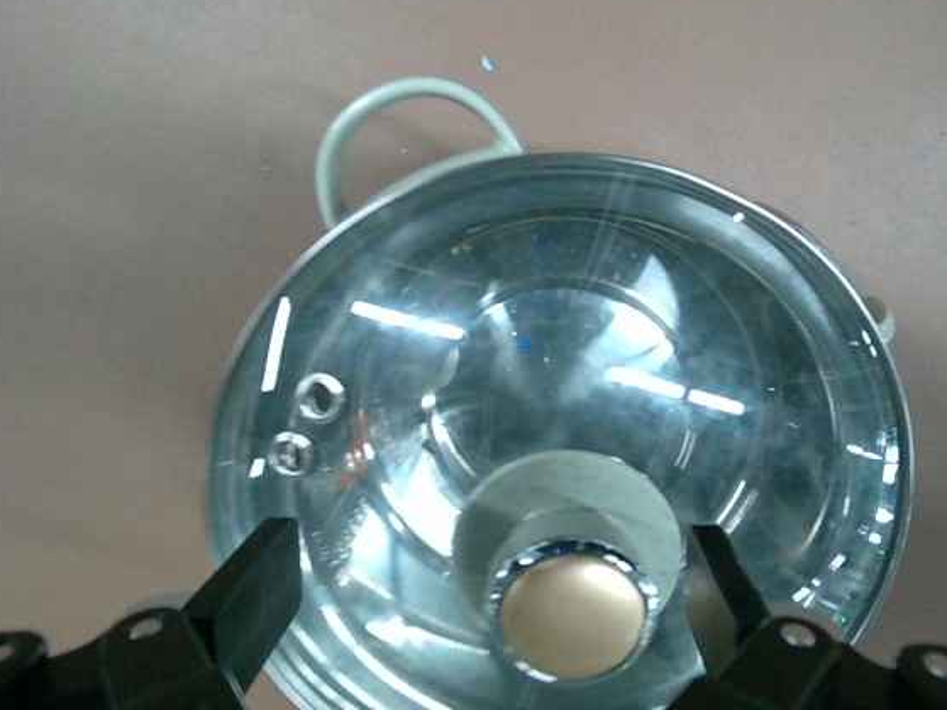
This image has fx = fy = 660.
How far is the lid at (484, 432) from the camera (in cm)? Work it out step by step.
Real span ≈ 23.0 cm
Endpoints: (214, 432), (908, 432)
Span in the image = 908 - 214 = 694 px
Depth = focal length × real span / span in the image = 660 × 23.0 / 694 = 21.9 cm
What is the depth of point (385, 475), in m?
0.237
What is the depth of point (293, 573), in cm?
14.8
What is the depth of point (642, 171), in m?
0.200
